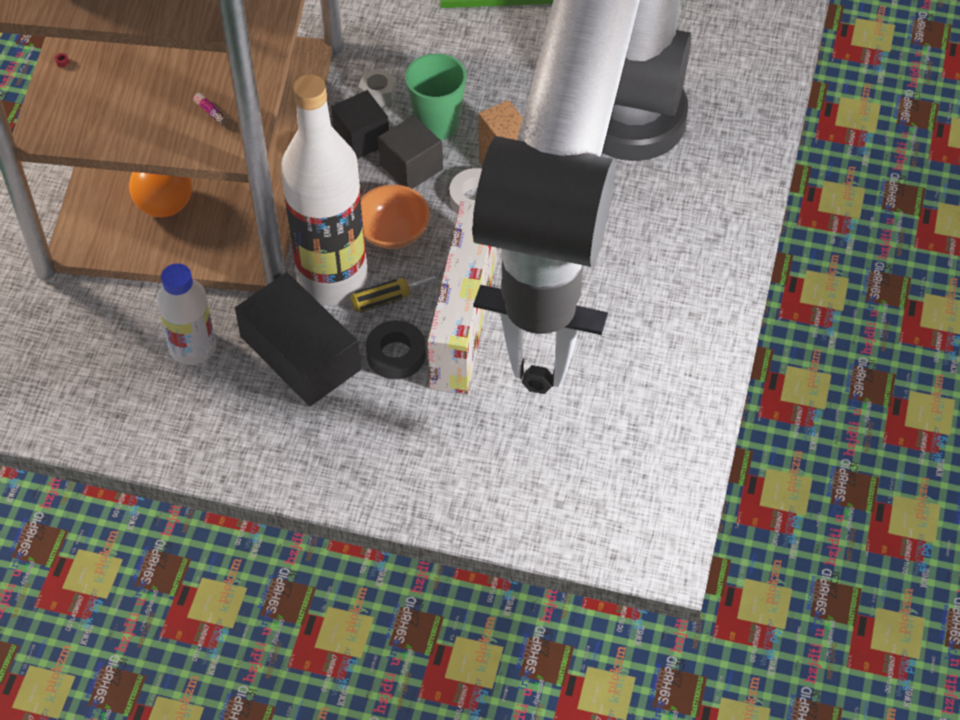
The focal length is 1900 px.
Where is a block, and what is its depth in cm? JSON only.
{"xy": [411, 152], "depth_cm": 206.1}
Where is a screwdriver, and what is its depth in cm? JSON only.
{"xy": [384, 293], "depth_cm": 199.3}
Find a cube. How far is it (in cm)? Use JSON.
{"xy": [360, 122], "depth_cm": 209.0}
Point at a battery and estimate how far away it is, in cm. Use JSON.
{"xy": [210, 109], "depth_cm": 188.8}
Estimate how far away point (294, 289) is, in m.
1.95
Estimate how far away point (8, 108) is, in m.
3.36
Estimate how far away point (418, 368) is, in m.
1.96
